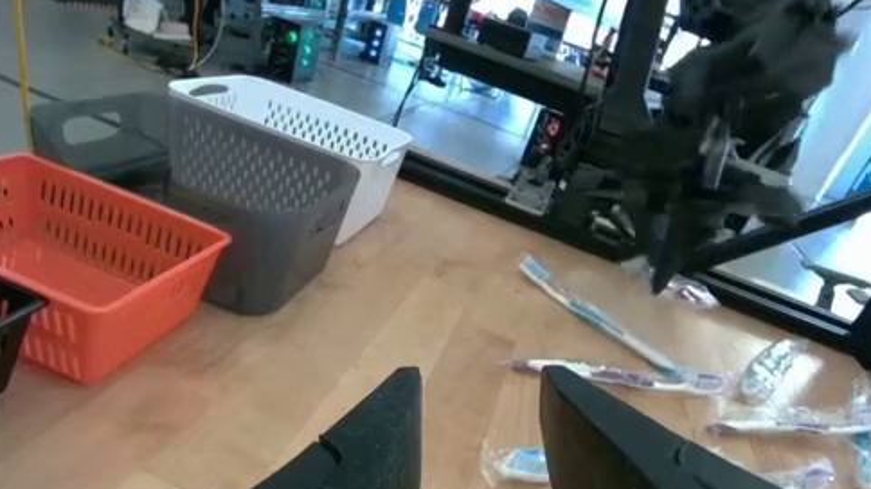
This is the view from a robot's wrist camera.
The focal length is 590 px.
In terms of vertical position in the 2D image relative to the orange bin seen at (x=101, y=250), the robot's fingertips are further down.
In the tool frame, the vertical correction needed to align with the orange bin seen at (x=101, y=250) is 5.0 cm down.
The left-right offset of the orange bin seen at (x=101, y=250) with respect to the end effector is 21.5 cm left.
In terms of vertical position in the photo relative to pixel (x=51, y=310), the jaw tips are further down.
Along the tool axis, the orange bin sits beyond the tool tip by 25.5 cm.
